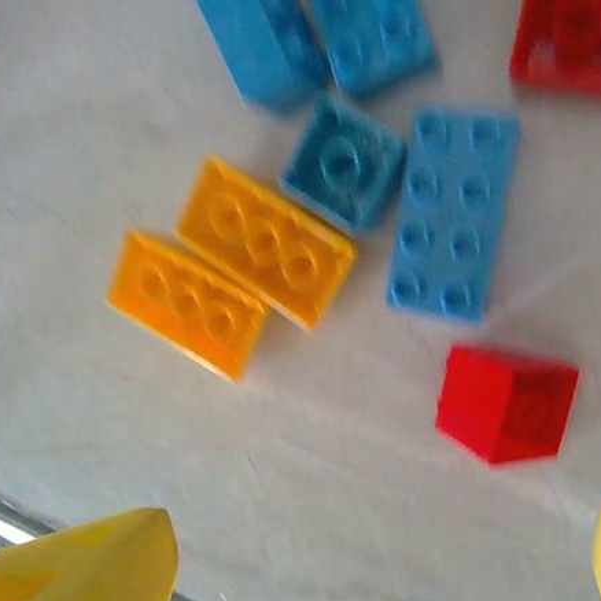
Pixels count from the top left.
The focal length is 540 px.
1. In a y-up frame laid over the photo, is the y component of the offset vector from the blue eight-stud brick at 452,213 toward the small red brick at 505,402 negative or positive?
negative
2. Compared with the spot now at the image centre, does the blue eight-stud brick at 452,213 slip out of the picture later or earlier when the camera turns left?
earlier
